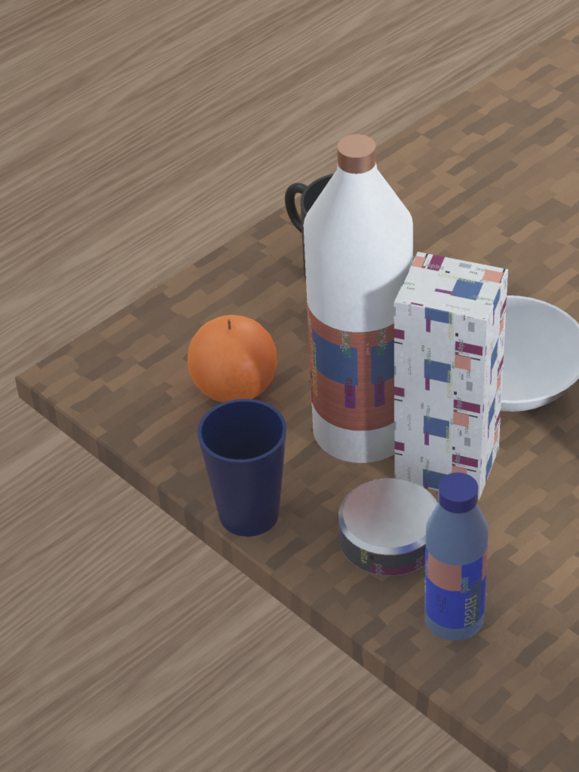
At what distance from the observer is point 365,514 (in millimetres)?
1562

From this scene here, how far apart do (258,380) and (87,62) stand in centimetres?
185.2

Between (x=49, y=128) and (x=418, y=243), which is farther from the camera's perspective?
(x=49, y=128)

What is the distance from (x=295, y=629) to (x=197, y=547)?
7.72 inches

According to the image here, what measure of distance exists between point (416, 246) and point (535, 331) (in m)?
0.181

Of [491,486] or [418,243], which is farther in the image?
[418,243]

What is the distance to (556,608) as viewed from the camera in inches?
60.14

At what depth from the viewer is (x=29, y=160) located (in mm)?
3201

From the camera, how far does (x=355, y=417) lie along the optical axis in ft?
5.295

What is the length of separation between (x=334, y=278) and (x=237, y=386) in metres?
0.197

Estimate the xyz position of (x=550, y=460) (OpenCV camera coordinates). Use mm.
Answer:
(227, 65, 1646)

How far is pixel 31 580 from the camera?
2.532m

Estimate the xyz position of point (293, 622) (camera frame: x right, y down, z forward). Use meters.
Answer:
(0.005, 0.308, 2.461)

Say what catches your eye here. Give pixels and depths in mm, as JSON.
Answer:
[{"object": "can", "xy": [385, 526], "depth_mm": 1552}, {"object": "bottle", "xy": [455, 560], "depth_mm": 1440}]

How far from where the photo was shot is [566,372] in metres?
1.701

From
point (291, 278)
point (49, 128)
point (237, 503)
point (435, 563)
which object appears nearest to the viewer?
point (435, 563)

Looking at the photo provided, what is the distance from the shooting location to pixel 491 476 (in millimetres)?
1635

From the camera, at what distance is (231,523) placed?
5.209 feet
